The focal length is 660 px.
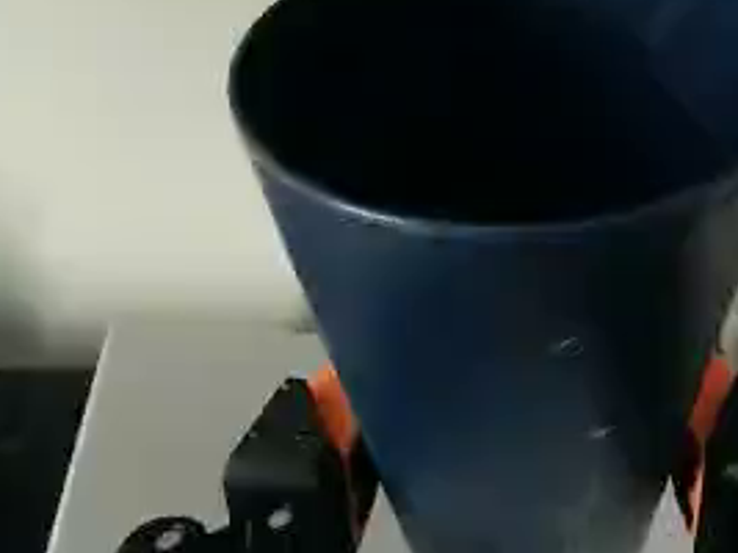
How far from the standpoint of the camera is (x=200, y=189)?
0.514 meters

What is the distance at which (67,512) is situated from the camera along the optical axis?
0.436m

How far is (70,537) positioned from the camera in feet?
1.401

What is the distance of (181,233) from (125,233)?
0.038 metres

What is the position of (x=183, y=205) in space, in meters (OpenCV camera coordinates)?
(-0.131, -0.053, 0.524)

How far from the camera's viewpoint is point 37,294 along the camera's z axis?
1.937 feet

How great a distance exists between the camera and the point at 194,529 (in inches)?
5.34

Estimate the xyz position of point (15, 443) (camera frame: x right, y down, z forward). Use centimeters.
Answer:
(-22.0, 10.6, 49.2)

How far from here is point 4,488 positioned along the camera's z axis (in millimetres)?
471

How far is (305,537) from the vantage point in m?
0.130

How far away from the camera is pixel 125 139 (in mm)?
485

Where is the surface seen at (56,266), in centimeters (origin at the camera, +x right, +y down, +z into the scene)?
(-23.1, -1.0, 56.8)

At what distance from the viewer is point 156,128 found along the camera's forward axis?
47.8cm

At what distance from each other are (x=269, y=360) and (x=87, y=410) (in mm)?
119
